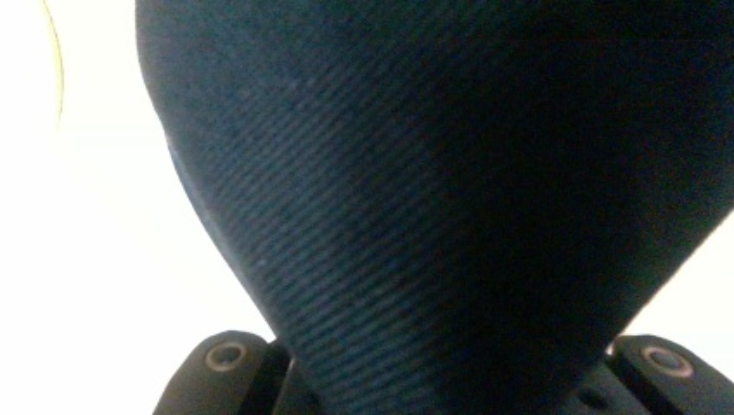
The estimated distance from the surface at (61,346) to the surface at (61,104) is 5.1 inches.
From the lens, the surface at (61,104) is about 7.1 inches away.
The surface at (59,391) appears at a camera distance of 8.1 inches.
The surface at (676,322) appears at a camera distance of 7.2 inches.
The surface at (160,242) and the surface at (30,320) are 3.4 inches apart.
The segment joining the surface at (132,317) and the surface at (676,322) has a length of 10.8 inches.
